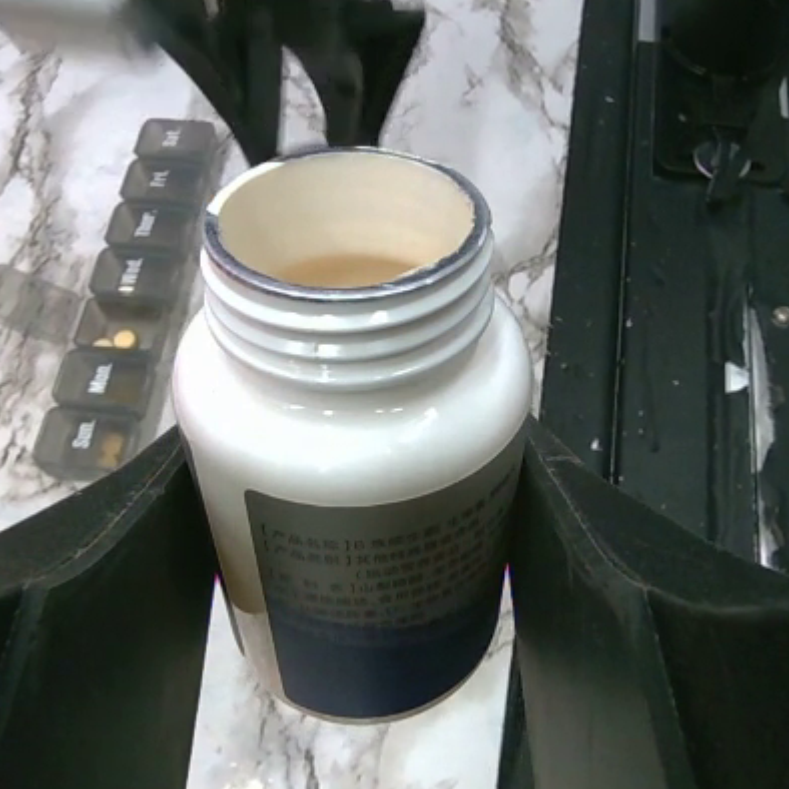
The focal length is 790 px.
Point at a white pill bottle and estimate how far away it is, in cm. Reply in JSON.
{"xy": [351, 381], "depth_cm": 8.8}
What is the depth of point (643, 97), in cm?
46.1
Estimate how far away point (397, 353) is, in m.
0.087
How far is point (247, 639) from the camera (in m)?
0.125
